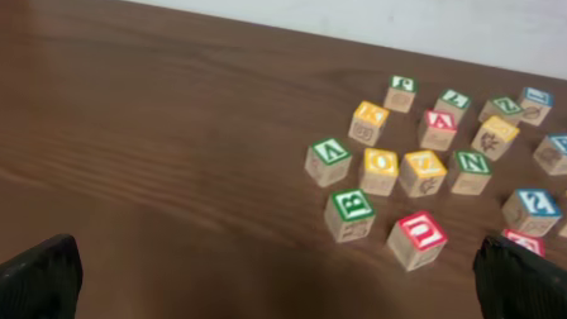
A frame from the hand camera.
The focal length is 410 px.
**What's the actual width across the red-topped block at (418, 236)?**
Around 1.7 inches across.

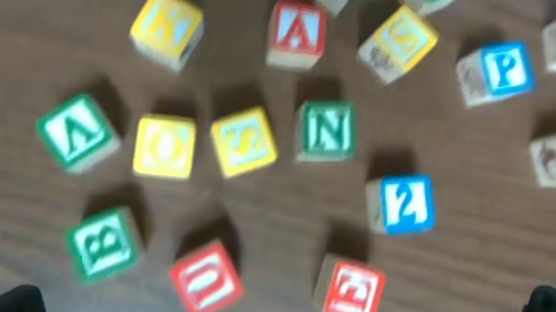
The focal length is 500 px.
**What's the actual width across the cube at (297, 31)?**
Around 1.3 inches across.

